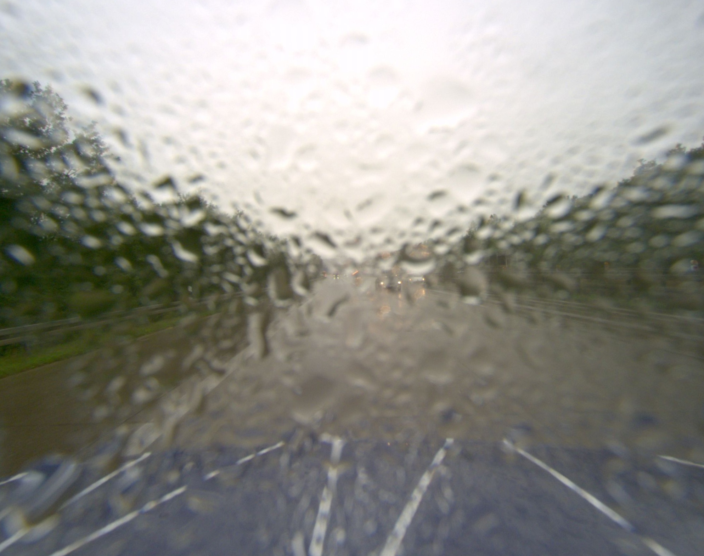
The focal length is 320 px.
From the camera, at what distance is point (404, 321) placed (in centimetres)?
1038

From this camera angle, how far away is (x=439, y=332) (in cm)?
833

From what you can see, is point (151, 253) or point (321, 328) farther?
point (151, 253)

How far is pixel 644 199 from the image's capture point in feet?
133

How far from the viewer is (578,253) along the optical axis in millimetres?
49965

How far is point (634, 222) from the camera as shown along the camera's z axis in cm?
4257

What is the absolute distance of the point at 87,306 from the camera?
46.7 ft

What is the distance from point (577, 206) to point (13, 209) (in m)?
67.5

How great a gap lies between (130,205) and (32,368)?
51.4 feet

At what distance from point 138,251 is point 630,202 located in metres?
53.8

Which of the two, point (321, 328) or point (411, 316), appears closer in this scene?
point (321, 328)

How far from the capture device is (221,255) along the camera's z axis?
2812 cm

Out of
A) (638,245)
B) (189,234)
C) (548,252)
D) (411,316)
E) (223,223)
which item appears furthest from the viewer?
(548,252)

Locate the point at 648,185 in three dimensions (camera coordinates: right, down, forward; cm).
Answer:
(3867, -1214, 4363)

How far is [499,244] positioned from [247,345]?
75.7 metres

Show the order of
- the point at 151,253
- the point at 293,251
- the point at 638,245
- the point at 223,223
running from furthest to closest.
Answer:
the point at 293,251 > the point at 638,245 > the point at 223,223 > the point at 151,253

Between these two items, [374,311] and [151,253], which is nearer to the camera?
[374,311]

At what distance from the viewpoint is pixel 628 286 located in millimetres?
12640

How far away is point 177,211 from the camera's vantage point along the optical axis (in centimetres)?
2101

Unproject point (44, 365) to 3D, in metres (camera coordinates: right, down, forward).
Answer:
(-6.03, 1.70, 6.08)

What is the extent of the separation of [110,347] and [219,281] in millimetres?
19002

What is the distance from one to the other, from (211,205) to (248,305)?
15.7m

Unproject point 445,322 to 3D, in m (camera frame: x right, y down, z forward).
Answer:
(2.87, 1.37, 10.09)
